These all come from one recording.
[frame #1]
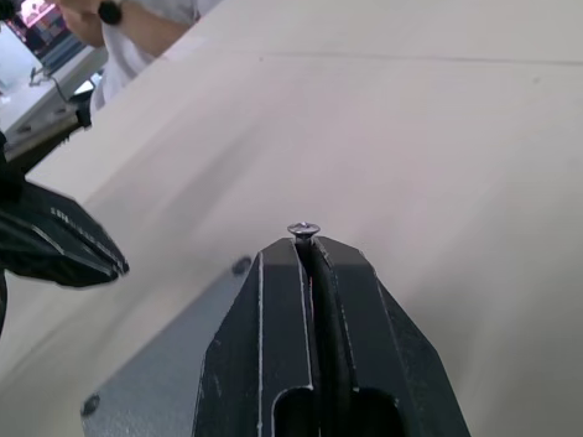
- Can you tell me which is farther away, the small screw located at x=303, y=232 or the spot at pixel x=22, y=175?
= spot at pixel x=22, y=175
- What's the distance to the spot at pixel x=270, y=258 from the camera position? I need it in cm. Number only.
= 8.5
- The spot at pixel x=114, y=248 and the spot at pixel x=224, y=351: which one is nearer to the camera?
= spot at pixel x=224, y=351
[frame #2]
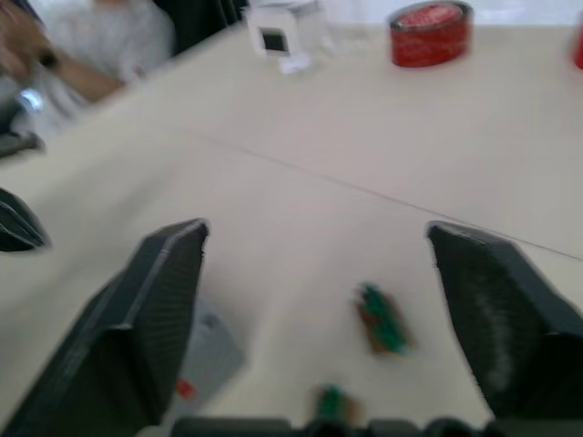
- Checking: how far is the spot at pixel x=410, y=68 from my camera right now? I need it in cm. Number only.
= 49.7
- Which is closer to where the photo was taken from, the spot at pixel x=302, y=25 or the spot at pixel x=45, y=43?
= spot at pixel x=302, y=25
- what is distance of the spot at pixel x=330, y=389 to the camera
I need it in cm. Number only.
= 20.8
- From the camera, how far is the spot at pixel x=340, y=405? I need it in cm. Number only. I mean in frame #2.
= 20.0
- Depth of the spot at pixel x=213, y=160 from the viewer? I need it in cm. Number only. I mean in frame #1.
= 37.7
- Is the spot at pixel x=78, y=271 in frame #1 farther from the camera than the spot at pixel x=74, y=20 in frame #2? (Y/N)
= N
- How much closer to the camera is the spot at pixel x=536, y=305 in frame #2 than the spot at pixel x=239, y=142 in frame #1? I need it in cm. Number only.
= 31.1
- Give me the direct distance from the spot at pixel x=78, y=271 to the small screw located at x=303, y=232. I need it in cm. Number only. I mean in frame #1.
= 10.3
